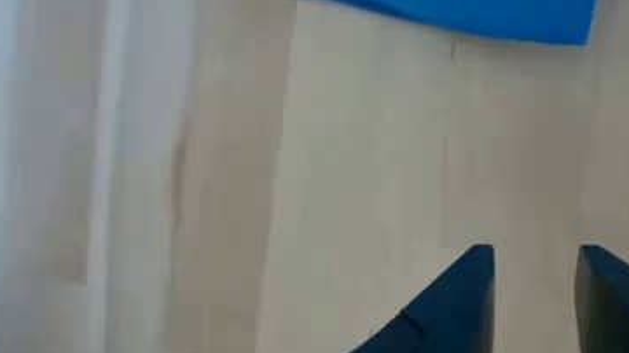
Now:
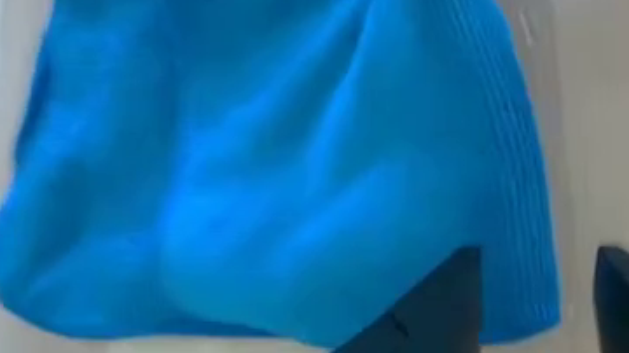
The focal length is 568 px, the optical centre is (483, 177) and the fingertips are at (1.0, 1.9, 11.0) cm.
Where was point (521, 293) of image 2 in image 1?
[568, 19]
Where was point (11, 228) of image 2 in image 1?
out of view
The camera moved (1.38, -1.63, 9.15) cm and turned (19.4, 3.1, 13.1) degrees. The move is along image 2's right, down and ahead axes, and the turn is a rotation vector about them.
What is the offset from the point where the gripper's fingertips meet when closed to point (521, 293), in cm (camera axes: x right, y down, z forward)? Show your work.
In image 1: (568, 19)
Lens distortion: small
Without the rotation = (568, 19) rotated by (-19.4, -3.1, -13.1) degrees = (519, 203)
Shift in y = 203 − 293 = -90 px
Pixels from centre = 203 − 177 = 26 px
Depth = (focal length × move down − pixels from centre × move ahead) ÷ shift = (568 × (-1.63) − 26 × 9.15) ÷ (-90) = (-925.84 − 237.9) ÷ (-90) = -1163.74 ÷ (-90) = 12.9 cm
Right of the camera = (x − centre x) × depth ÷ focal length = (521 − 483) × 12.9 ÷ 568 = 0.9 cm
Down from the camera = (y − centre y) × depth ÷ focal length = (293 − 177) × 12.9 ÷ 568 = 2.6 cm
Offset = (right, down, depth) − fingertips = (0.9, 2.6, 12.9) − (1.0, 1.9, 11.0) = (-0.1, 0.7, 1.9) cm
Between the fingers? no
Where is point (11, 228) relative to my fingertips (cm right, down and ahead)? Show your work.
In image 1: out of view, so can't triangulate
Depth by eye ≈ 17.0 cm
Right of the camera ≈ -14.4 cm
Down from the camera ≈ 1.5 cm
Offset = (right, down, depth) − fingertips = (-14.4, 1.5, 17.0) − (1.0, 1.9, 11.0) = (-15.4, -0.4, 6.0) cm
Between the fingers? no
